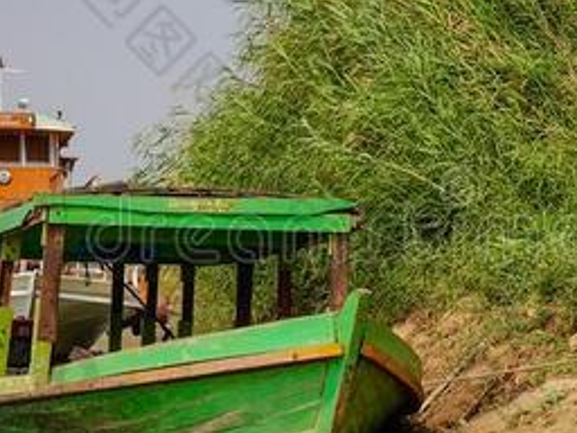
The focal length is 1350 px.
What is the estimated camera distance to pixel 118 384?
8680 millimetres

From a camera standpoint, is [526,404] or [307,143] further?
[307,143]

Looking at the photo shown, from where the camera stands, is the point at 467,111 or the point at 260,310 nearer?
the point at 467,111

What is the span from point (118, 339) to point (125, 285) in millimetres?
558

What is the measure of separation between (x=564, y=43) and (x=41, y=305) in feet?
17.5

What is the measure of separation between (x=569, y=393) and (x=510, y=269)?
6.41ft

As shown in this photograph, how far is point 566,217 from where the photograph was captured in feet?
34.6

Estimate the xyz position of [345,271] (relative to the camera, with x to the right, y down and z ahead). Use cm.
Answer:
(41, 39, 959)

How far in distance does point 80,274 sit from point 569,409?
37.2 feet

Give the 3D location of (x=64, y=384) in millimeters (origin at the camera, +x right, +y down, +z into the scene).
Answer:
(-1515, 1136, 9174)

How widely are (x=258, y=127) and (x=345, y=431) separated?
6019mm

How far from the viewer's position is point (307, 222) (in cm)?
941

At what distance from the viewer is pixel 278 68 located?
46.3 feet

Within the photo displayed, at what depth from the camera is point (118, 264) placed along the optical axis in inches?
506

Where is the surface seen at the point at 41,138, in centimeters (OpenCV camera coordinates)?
(-406, -128, 2233)

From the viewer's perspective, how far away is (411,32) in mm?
12623

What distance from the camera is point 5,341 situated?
1118cm

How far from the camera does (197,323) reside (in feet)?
54.5

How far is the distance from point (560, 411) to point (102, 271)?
1163cm

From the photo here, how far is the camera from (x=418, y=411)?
9.36m

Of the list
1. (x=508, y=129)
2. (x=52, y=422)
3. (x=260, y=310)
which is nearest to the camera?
(x=52, y=422)

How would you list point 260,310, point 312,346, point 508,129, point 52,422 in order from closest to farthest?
point 312,346, point 52,422, point 508,129, point 260,310

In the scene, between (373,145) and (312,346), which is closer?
(312,346)
